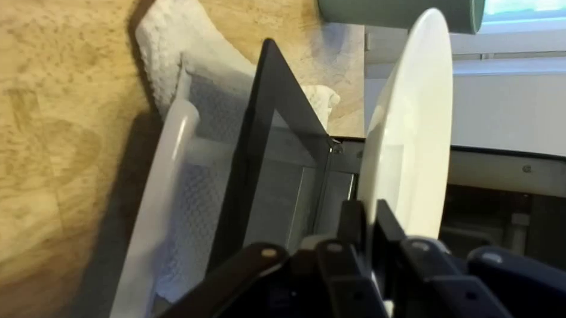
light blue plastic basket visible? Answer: no
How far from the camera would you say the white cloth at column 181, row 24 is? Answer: I'd say 0.224 m.
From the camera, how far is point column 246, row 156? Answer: The depth is 0.203 m.
